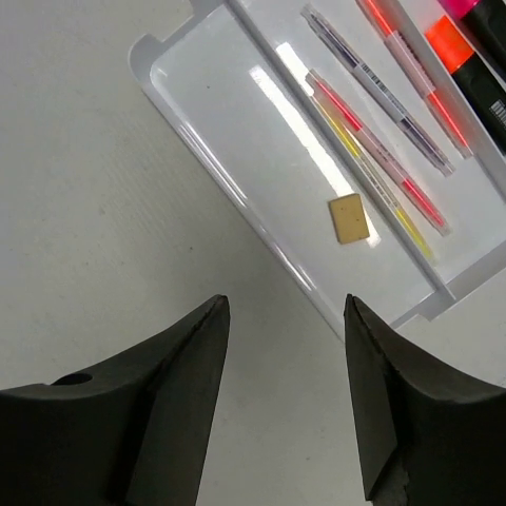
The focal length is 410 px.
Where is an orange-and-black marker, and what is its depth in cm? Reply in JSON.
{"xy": [483, 77], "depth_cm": 27.8}
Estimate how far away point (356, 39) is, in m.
0.28
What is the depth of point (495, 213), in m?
0.31
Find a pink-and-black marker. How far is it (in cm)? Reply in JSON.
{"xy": [499, 32], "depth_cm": 27.3}
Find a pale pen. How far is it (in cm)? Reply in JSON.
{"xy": [376, 86], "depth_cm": 28.7}
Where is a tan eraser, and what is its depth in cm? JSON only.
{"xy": [348, 218], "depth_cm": 29.8}
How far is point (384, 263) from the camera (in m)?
0.32
